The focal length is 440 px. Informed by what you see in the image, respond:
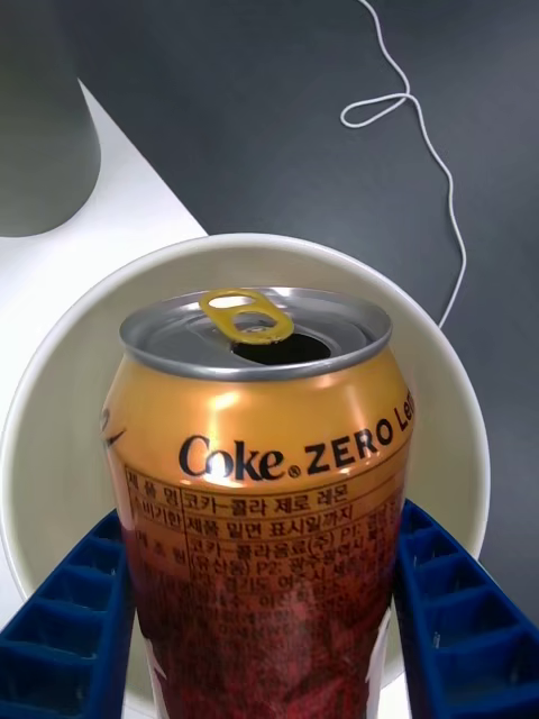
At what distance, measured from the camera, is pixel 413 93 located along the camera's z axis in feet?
1.547

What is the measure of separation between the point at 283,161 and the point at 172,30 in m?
0.176

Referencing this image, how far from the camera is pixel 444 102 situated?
0.475 m

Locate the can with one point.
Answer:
(265, 451)

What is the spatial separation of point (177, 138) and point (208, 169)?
0.043 metres

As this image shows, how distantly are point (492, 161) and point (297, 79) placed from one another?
0.228 meters

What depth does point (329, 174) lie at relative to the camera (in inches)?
17.74

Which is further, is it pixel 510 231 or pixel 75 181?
pixel 510 231

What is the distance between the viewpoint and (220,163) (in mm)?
436

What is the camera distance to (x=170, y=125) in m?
0.433

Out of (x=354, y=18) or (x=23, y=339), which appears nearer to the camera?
(x=23, y=339)

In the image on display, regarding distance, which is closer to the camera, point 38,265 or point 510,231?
point 38,265

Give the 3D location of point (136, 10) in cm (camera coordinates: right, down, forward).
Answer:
(-13.1, -35.9, 44.3)

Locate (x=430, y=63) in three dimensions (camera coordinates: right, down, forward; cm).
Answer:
(18.2, -32.9, 47.9)

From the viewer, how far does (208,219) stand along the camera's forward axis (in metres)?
0.428

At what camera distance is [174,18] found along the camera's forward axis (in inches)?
17.58

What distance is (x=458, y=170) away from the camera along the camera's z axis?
469 millimetres

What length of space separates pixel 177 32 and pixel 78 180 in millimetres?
205
